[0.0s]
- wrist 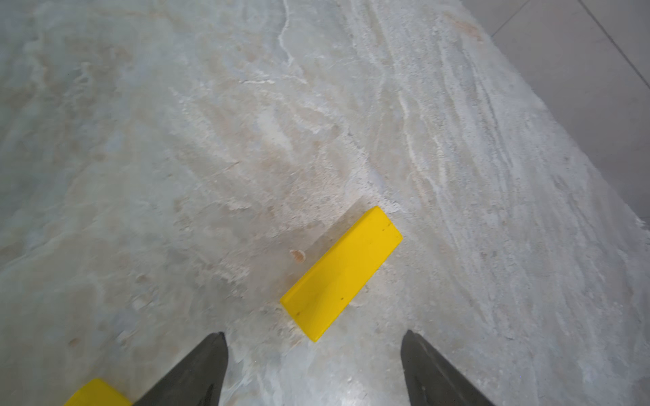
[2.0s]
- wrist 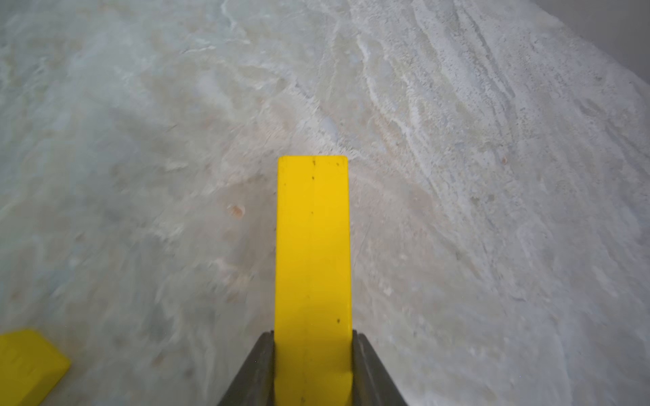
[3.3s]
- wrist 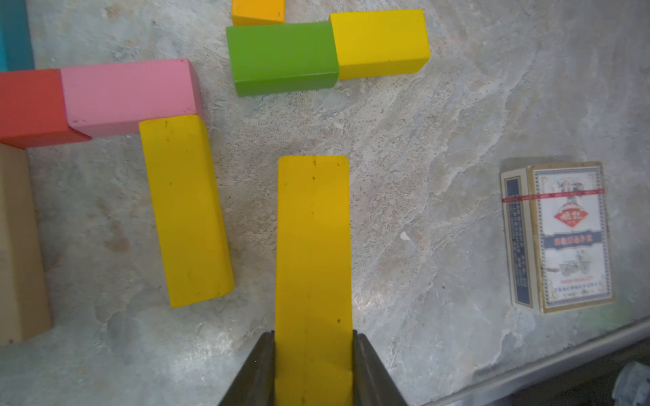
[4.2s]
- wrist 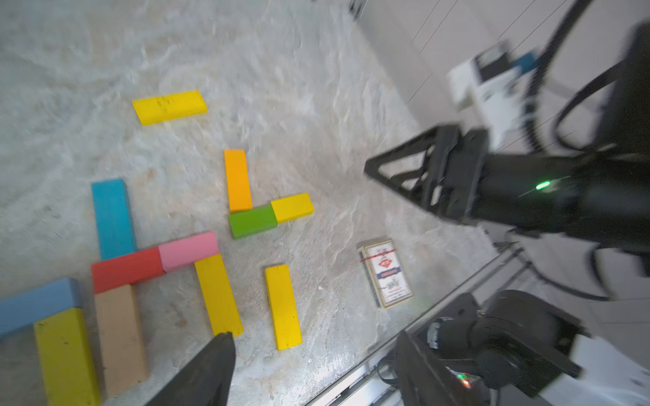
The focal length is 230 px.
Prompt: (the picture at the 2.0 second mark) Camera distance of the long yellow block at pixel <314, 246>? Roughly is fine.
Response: 10 cm

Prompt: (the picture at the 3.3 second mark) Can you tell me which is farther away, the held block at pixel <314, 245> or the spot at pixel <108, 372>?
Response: the spot at pixel <108, 372>

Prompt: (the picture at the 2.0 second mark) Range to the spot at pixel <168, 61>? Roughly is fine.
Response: 15 cm

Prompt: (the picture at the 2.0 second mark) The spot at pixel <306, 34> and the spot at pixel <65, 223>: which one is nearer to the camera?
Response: the spot at pixel <65, 223>

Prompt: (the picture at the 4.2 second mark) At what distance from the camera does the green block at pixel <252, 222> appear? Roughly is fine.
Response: 31 cm

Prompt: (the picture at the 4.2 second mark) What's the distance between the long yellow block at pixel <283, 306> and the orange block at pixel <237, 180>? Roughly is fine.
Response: 17 cm

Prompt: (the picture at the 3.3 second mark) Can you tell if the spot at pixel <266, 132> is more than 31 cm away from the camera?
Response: no

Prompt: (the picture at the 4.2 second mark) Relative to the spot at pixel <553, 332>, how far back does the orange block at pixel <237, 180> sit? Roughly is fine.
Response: 10 cm

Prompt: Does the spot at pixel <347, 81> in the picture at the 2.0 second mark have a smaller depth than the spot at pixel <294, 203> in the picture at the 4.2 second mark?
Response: yes

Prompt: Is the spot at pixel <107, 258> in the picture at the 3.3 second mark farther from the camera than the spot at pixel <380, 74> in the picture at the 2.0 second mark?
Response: no

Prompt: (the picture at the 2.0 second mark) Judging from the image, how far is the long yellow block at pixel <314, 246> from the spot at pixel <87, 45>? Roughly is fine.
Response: 20 cm

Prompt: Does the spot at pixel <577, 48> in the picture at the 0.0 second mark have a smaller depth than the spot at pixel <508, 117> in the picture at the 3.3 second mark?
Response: no

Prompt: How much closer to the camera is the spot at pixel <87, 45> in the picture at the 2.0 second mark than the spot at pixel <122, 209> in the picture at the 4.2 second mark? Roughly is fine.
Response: 11 cm

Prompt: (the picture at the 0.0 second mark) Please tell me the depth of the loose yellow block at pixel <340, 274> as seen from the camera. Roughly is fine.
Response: 15 cm

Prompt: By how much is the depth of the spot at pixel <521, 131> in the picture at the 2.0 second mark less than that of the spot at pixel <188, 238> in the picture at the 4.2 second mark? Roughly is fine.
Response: 11 cm

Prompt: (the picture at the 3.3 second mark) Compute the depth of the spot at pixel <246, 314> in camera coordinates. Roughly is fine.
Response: 14 cm

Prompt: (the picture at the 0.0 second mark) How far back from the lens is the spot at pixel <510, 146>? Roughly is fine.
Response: 24 cm

